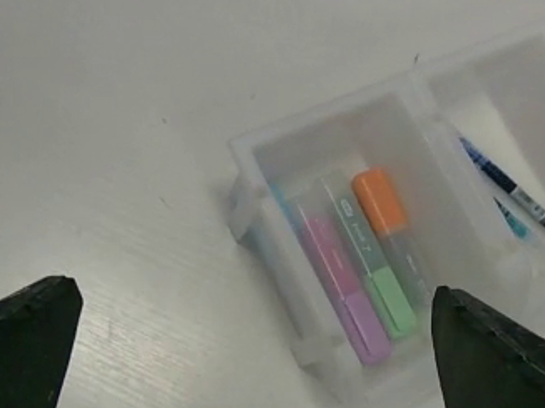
What distance separates the tray at (x=311, y=117) from the camera in centimeters?
38.0 cm.
In terms of distance to the camera, which is greater: the surface at (x=5, y=126) or the surface at (x=27, y=330)?
The surface at (x=5, y=126).
Could you estimate how far the surface at (x=248, y=4) is from the camera in centimeters?
48.3 cm.
What's the 3D distance the surface at (x=248, y=4) to the tray at (x=311, y=117) in centimeters?
14.6 cm.
Which of the surface at (x=263, y=2) and the surface at (x=382, y=106) is at the front, depth-wise?
The surface at (x=382, y=106).
How far off is the surface at (x=248, y=278) from whoever took this picture in centimeters?
42.1 cm.
How far is it from the surface at (x=27, y=330) over to the surface at (x=263, y=2) in centimeters?
40.4 cm.
How far is the surface at (x=32, y=24) from where the picture was taken in centimeters?
44.3 cm.
